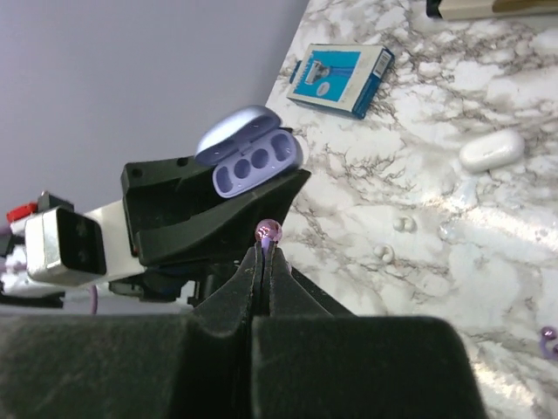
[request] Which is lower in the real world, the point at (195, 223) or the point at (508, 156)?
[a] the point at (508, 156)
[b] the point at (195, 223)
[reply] a
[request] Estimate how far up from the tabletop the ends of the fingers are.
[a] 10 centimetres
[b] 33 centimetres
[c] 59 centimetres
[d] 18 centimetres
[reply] b
